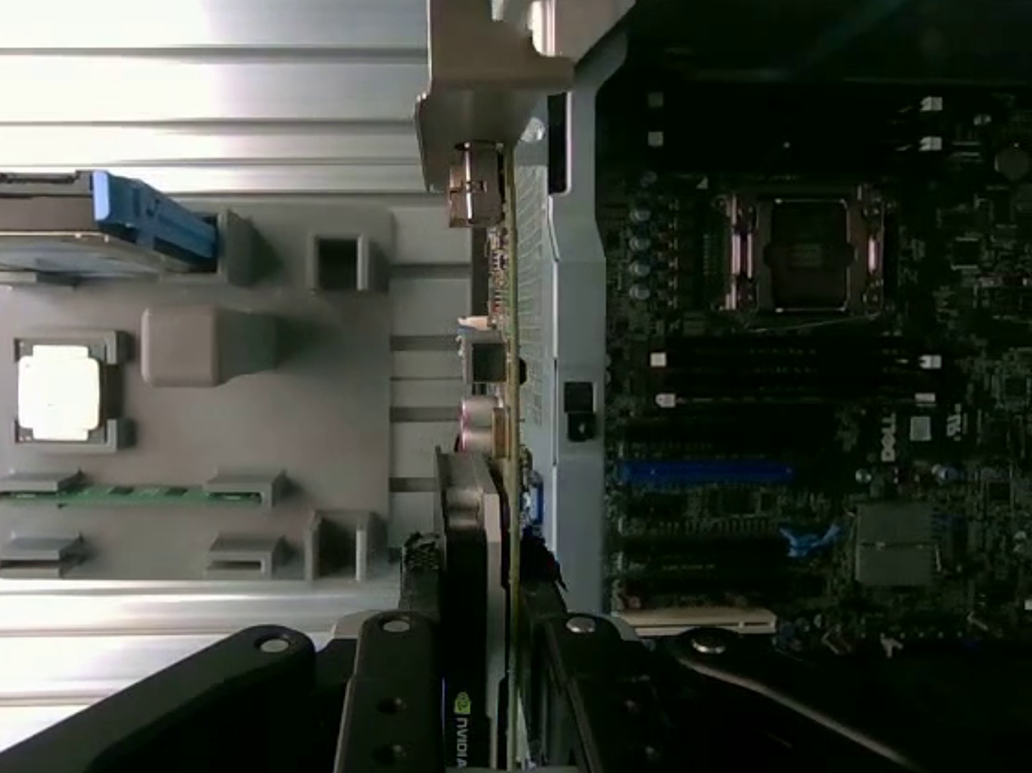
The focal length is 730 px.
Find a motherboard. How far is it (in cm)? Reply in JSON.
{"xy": [818, 245], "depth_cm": 38.6}
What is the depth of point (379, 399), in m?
0.400
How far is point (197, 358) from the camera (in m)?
0.256
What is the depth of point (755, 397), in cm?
38.8
